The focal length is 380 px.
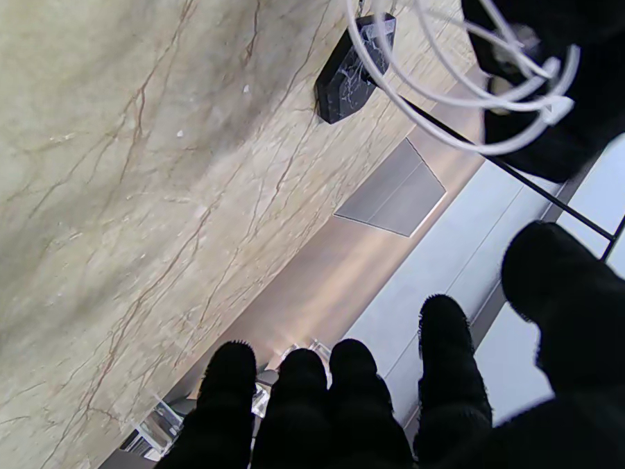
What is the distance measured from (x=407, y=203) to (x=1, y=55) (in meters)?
0.590

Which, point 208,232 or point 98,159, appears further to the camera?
point 208,232

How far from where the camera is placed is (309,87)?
294mm

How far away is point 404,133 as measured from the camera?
0.604m

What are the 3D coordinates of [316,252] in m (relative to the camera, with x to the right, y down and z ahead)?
(0.009, 0.030, 0.615)

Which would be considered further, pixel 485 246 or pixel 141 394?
pixel 485 246

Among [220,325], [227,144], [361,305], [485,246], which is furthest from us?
[485,246]

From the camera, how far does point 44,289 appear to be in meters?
0.219

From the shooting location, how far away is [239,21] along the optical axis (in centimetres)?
20.0

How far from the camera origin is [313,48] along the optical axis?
0.266 metres

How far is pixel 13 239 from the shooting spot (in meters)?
0.183

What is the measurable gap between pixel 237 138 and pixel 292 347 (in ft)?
1.243

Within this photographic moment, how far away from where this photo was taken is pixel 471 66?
0.681 meters

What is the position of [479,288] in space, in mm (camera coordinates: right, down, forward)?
(284, 93, 617)

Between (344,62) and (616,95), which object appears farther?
(344,62)

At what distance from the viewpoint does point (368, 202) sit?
2.145 ft

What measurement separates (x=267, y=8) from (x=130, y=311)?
0.771 ft

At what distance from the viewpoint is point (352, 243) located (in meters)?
0.627

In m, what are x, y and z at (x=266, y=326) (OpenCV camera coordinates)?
(-0.066, 0.136, 0.572)

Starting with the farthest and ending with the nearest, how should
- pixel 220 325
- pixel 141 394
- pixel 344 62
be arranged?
pixel 220 325
pixel 141 394
pixel 344 62

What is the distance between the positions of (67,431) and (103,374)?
7.0 centimetres

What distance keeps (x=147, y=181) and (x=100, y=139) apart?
0.045 metres

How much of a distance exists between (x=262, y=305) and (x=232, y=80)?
405mm
